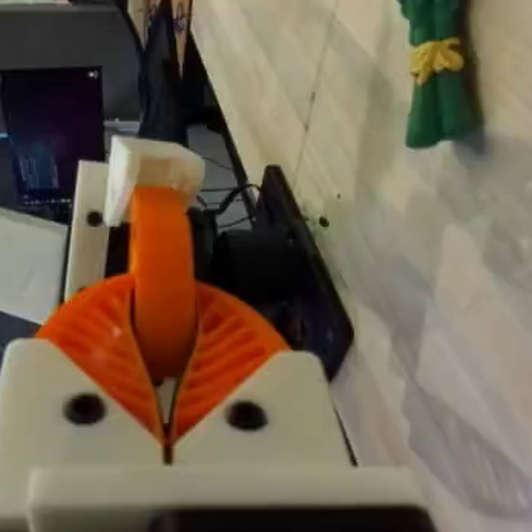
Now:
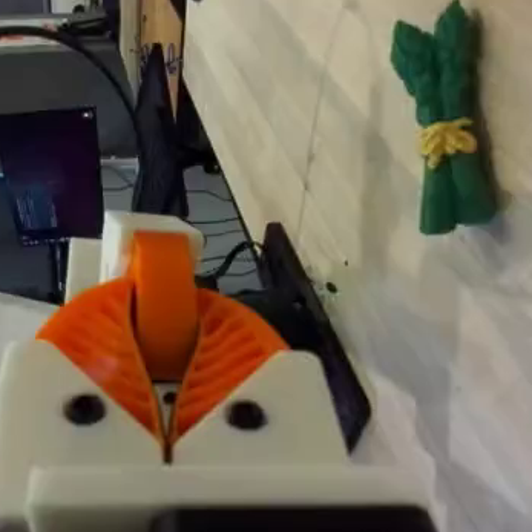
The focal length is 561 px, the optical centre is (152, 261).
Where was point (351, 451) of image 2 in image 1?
[331, 380]
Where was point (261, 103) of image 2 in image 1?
[266, 48]
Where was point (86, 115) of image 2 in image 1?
[92, 75]
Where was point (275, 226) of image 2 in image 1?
[273, 168]
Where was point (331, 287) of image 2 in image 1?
[323, 221]
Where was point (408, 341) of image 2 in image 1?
[391, 263]
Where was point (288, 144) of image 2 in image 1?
[290, 87]
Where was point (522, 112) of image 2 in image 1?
[506, 29]
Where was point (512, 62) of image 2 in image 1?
out of view
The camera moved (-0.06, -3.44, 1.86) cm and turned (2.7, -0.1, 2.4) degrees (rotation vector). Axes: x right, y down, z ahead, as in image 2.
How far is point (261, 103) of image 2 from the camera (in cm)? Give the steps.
In image 1: (266, 48)
Lens distortion: small
Without the rotation = (266, 48) rotated by (-2.7, 0.1, -2.4) degrees = (257, 73)
Shift in y = 73 - 103 = -30 px
Pixels from centre = 73 - 261 = -188 px
Depth = (focal length * move down - pixels from centre * move ahead) / shift = (561 * (-3.44) - (-188) * 1.86) / (-30) = (-1929.84 - (-349.68)) / (-30) = -1580.16 / (-30) = 52.7 cm
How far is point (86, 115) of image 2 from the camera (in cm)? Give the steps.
In image 1: (92, 75)
Lens distortion: small
Without the rotation = (92, 75) rotated by (-2.7, 0.1, -2.4) degrees = (87, 107)
Shift in y = 107 - 115 = -8 px, too small to triangulate
Estimated depth ≈ 197.6 cm
